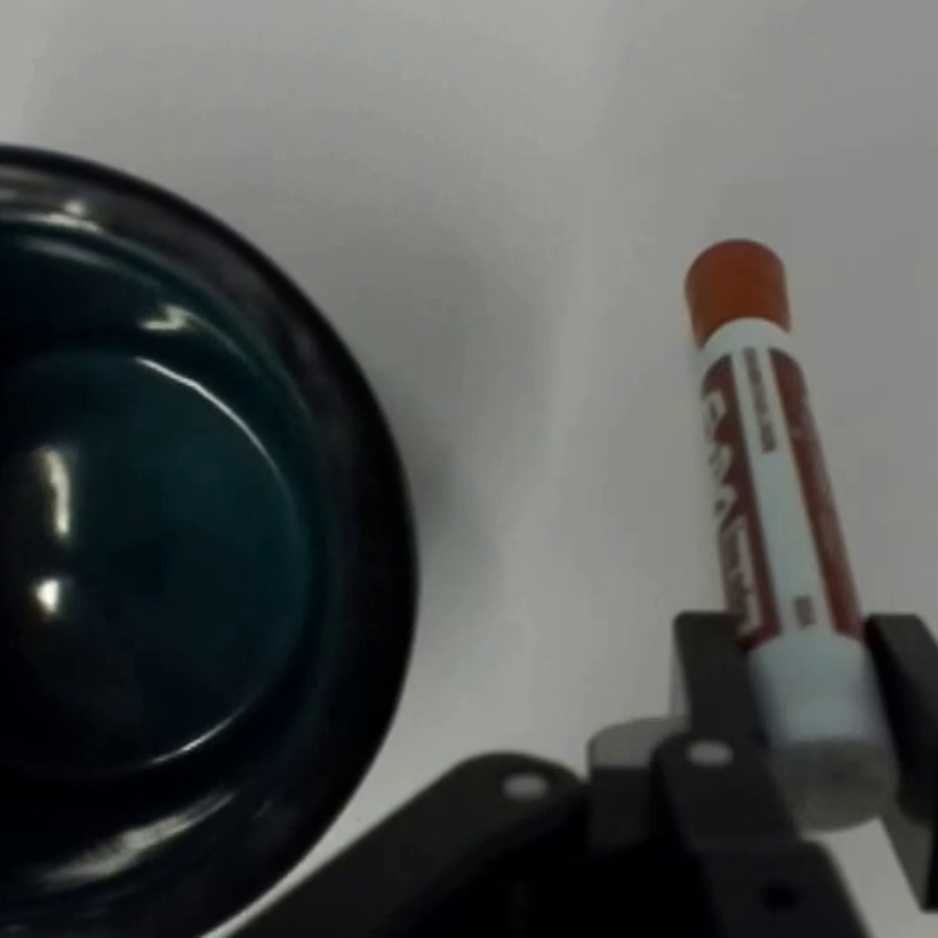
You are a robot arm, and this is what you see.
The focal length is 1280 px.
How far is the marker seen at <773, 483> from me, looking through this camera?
0.18m, roughly.
